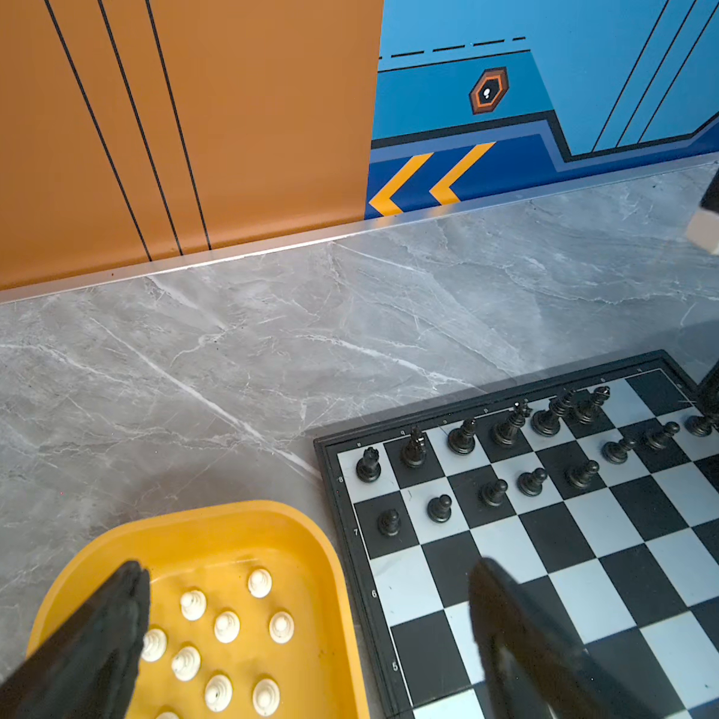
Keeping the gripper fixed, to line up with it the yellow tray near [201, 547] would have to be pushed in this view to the right.
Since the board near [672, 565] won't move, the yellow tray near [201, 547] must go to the right in the image to meet it.
